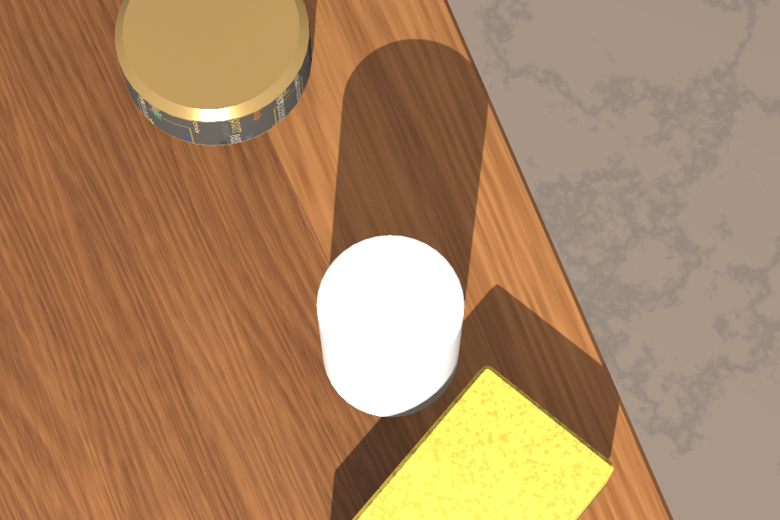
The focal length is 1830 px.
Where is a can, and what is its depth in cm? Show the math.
Position in the image: (214, 64)
Edge pixels: (123, 73), (309, 73)
Apparent size = 309 - 123 = 186 px
Actual size ≈ 8.2 cm
Depth = focal length × actual size / apparent size = 1830 × 8.2 / 186 = 80.7 cm
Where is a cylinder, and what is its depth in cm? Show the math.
Position in the image: (390, 324)
Edge pixels: (318, 326), (461, 326)
Apparent size = 461 - 318 = 143 px
Actual size ≈ 5.6 cm
Depth = focal length × actual size / apparent size = 1830 × 5.6 / 143 = 71.7 cm
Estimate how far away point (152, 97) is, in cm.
78.6
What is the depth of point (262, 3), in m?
0.80
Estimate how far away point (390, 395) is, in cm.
73.9
